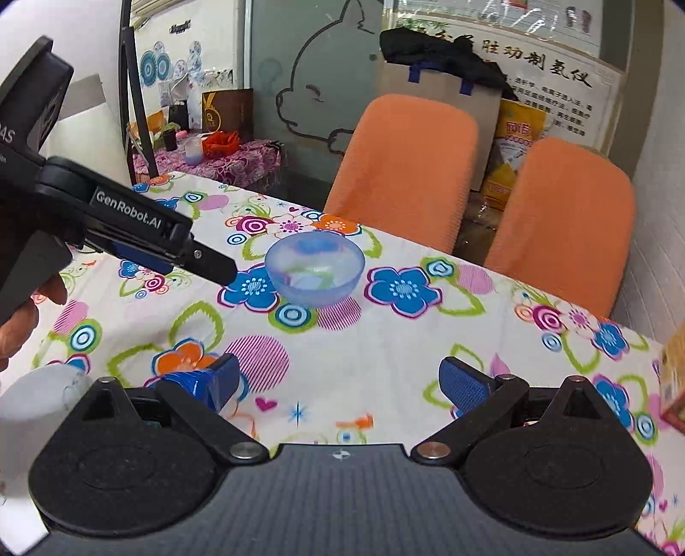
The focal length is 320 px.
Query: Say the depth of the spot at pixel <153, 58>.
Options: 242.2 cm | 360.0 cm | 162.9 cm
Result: 162.9 cm
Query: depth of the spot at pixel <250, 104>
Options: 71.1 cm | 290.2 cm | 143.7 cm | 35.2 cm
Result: 143.7 cm
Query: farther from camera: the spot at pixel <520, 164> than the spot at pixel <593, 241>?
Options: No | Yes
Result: Yes
